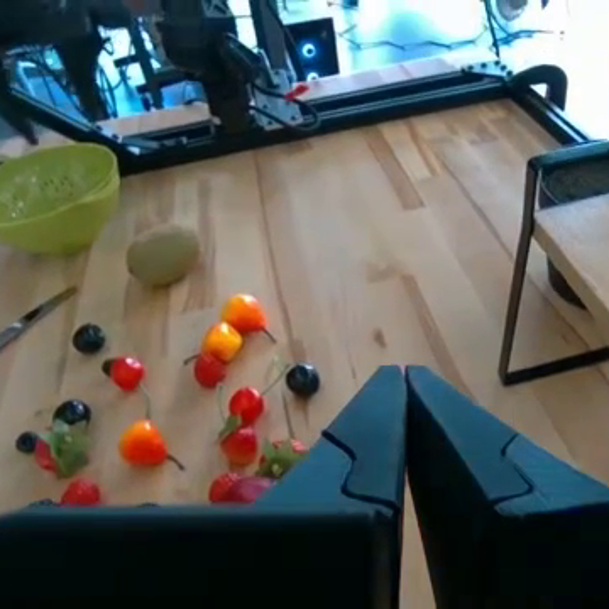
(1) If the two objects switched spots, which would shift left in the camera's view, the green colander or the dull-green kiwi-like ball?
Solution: the dull-green kiwi-like ball
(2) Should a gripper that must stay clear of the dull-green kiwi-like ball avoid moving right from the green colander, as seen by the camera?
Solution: yes
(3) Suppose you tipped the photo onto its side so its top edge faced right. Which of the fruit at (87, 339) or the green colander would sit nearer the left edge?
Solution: the fruit
